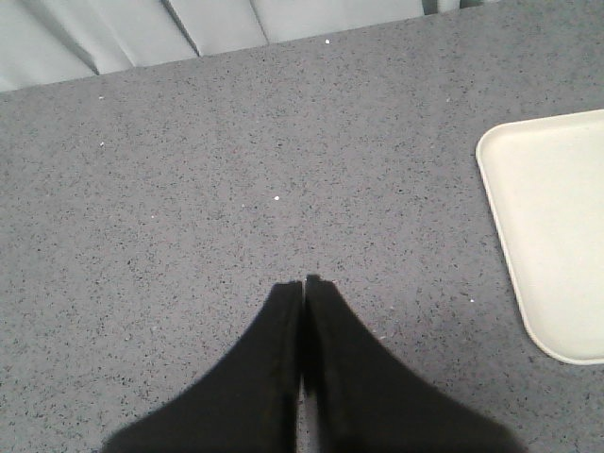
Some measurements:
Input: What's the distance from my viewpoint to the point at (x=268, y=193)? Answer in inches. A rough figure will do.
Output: 19
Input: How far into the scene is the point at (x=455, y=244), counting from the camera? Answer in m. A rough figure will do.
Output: 0.41
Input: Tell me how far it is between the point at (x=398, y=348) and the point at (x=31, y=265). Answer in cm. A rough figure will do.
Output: 38
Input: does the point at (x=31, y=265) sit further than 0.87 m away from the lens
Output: No
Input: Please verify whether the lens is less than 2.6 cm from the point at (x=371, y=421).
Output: No
